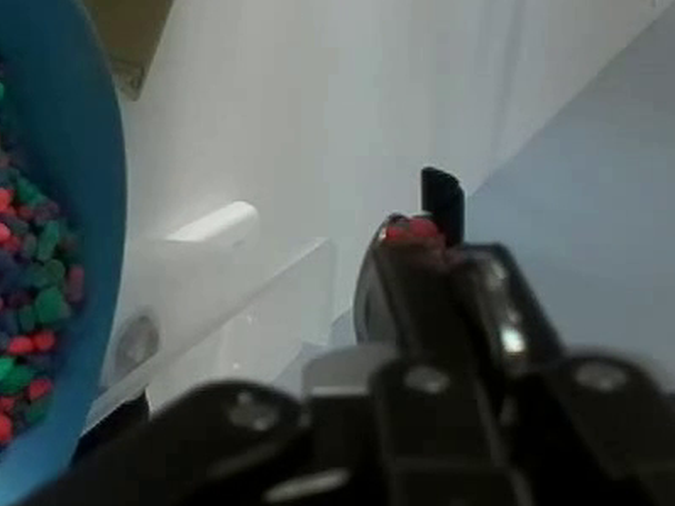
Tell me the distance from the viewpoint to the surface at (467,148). 142.9 centimeters
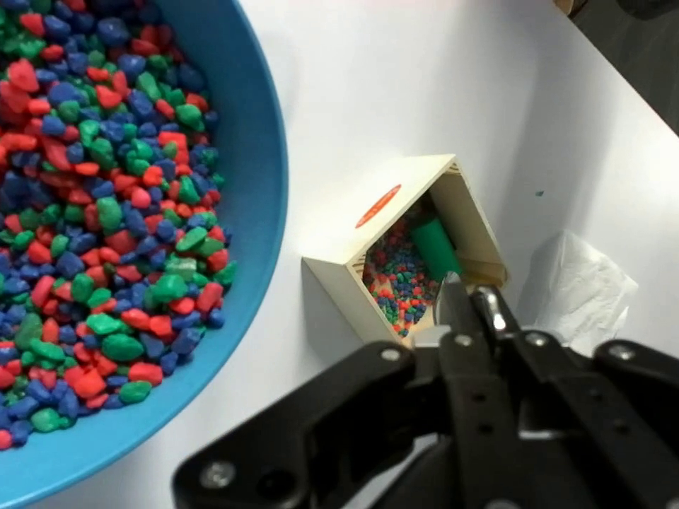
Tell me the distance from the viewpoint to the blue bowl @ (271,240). 18.0 centimeters
